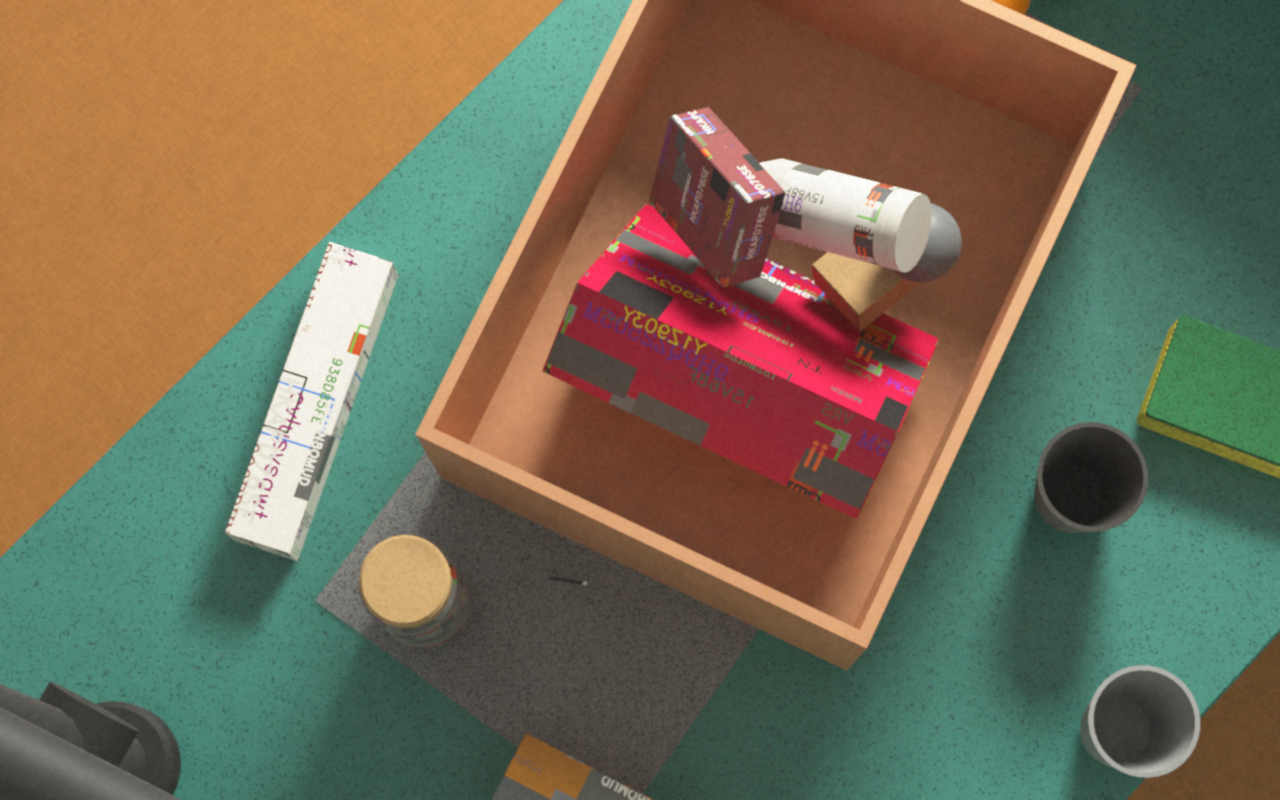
**Question:** Give me the depth of the box near 741,363.
**Answer:** 5 feet

**Question:** Find the distance between the bottle near 851,215 and the camera.
**Answer:** 5 feet

**Question:** Looking at this photo, what's the depth of the jar near 414,591?
**Answer:** 5 feet

**Question:** How far is the bottle near 851,215 from the spot at 1105,345?
**Answer:** 1 foot

